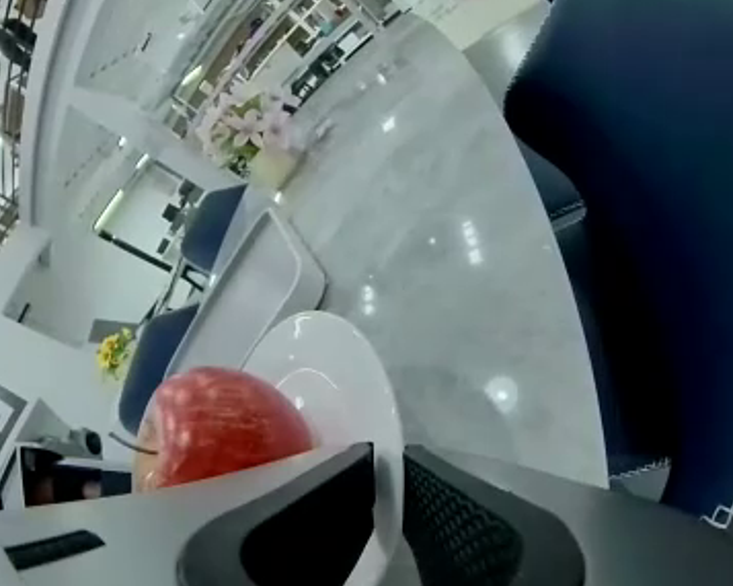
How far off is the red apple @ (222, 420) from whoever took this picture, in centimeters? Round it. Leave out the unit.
12
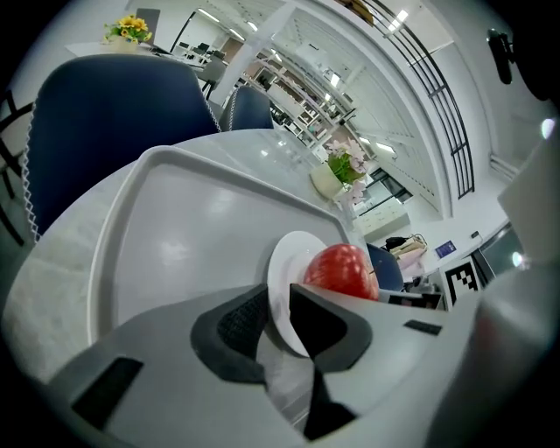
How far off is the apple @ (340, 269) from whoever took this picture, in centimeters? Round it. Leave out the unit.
11
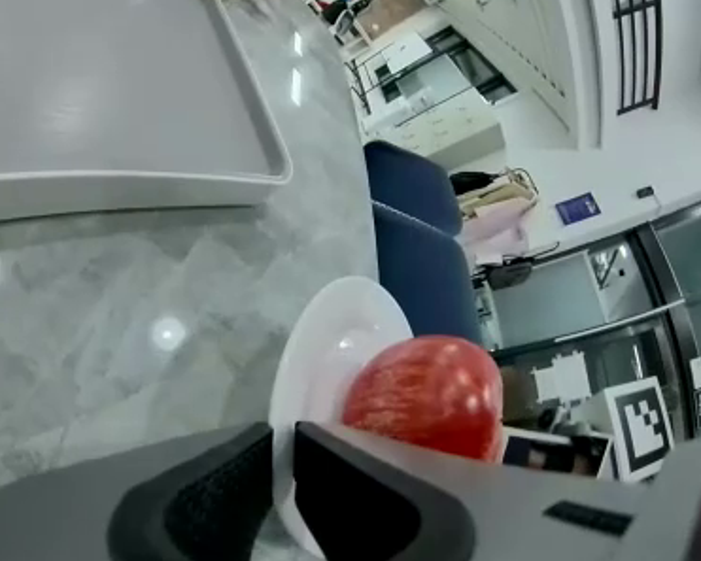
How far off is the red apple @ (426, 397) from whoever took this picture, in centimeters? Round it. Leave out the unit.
12
